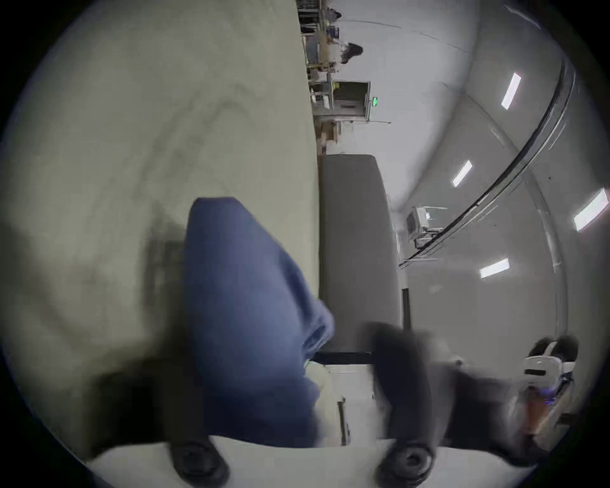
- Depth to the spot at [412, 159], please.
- Looks like 660.6 centimetres.
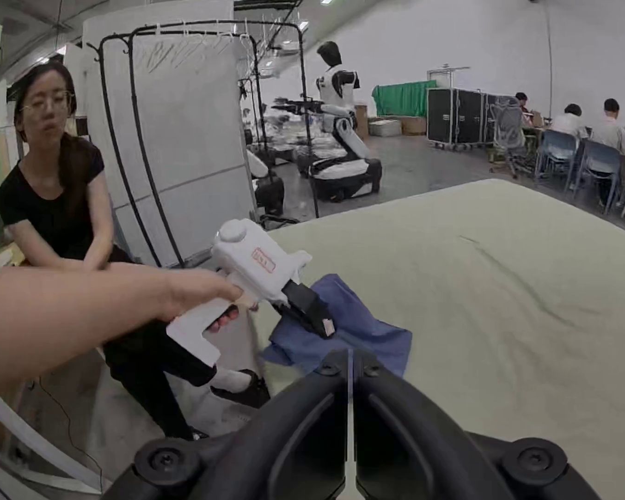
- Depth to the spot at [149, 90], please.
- Looks like 115.3 centimetres.
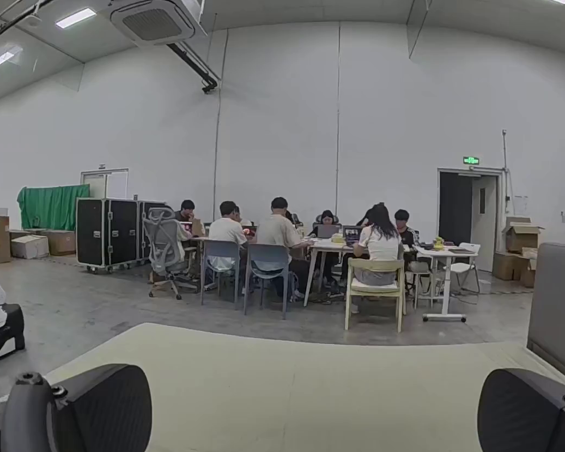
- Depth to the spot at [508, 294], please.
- Looks like 379.8 centimetres.
